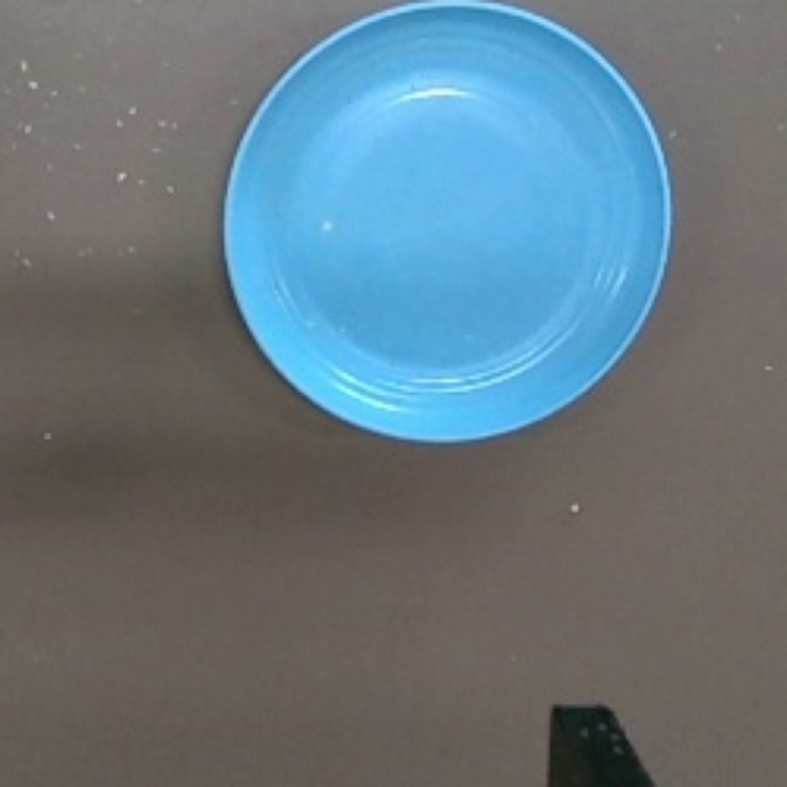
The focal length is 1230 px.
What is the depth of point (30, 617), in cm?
59.5
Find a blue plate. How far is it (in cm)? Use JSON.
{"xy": [447, 219], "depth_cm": 55.6}
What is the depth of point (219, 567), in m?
0.59
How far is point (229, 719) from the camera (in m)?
0.61
